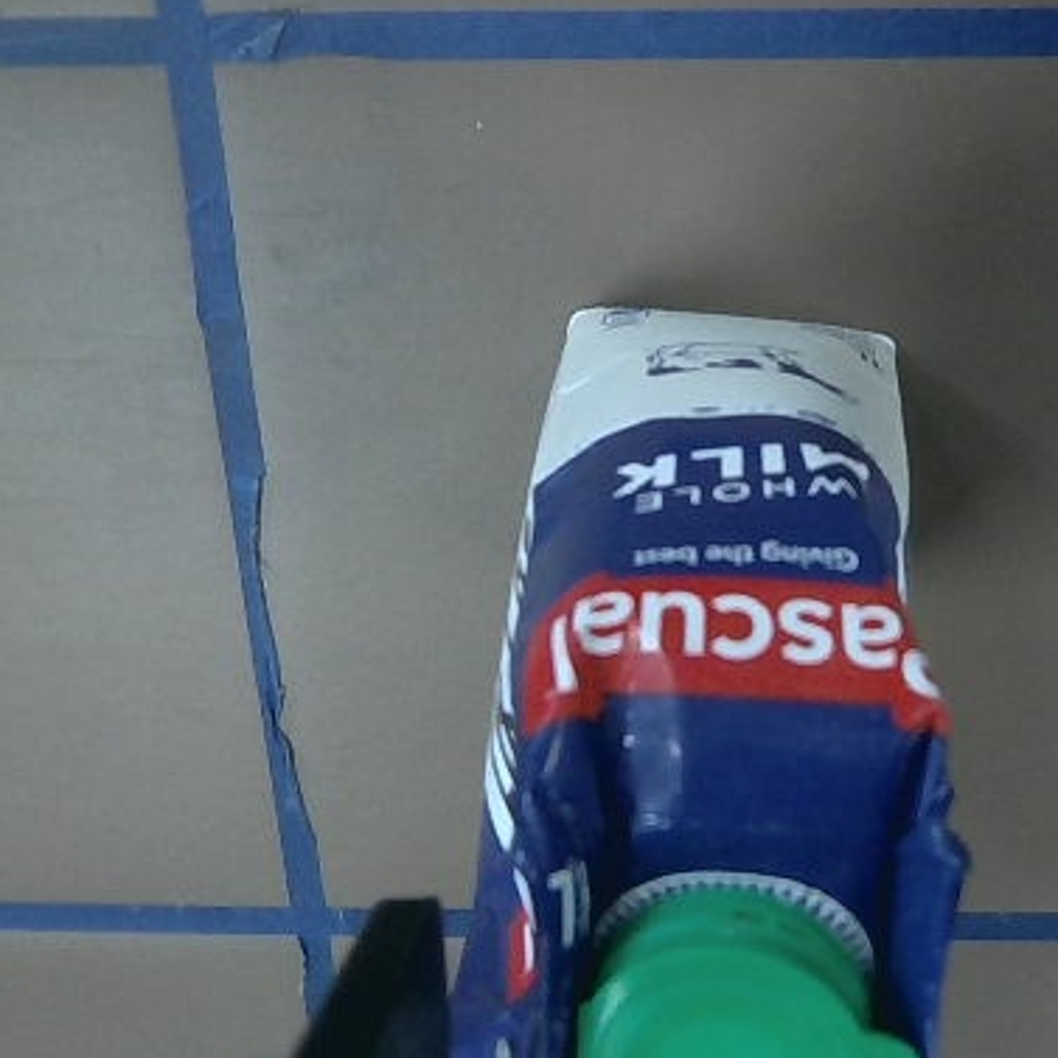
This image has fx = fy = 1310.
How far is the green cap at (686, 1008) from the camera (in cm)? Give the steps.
Physical span ~ 2.9 cm
Endpoints: (582, 1008), (868, 1008)
Span in the image = 868 - 582 = 286 px
Depth = focal length * physical span / span in the image = 1310 * 2.9 / 286 = 13.3 cm
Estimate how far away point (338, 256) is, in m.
0.293
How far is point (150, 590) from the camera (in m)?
0.327
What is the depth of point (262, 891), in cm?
36.2
